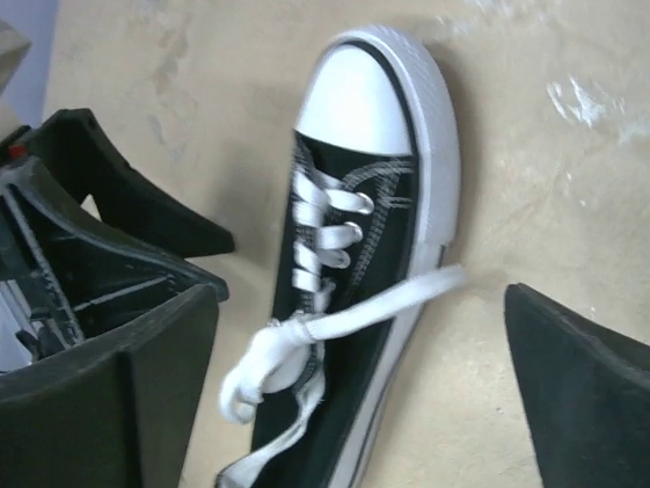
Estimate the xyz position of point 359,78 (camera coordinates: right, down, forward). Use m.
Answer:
(0.015, -0.072, 0.217)

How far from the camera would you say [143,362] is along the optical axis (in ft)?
0.339

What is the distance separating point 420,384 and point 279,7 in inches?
9.43

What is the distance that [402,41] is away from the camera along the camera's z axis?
8.24 inches

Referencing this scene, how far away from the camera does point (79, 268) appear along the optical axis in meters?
0.257

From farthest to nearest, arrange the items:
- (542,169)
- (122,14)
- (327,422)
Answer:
(122,14) > (327,422) > (542,169)

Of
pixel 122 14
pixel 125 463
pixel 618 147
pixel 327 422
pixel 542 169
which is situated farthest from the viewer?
pixel 122 14

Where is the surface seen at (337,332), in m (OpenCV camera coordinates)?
(0.006, 0.037, 0.214)

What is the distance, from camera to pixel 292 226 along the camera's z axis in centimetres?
25.4

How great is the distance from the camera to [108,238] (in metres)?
0.249

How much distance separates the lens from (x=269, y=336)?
0.229 m

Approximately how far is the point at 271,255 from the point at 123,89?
0.258 m

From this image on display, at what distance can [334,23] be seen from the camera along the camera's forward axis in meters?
0.282

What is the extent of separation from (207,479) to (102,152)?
0.788ft

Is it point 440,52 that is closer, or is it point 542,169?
point 542,169

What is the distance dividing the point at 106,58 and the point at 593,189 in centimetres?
47.0

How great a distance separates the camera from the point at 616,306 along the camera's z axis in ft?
0.585

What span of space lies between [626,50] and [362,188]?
0.377ft

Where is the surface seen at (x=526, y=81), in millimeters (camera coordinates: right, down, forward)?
(84, -68, 203)

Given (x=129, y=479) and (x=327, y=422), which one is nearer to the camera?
(x=129, y=479)

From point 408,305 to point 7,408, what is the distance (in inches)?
6.31

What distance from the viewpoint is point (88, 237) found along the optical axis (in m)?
0.245

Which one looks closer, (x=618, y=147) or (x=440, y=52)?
(x=618, y=147)
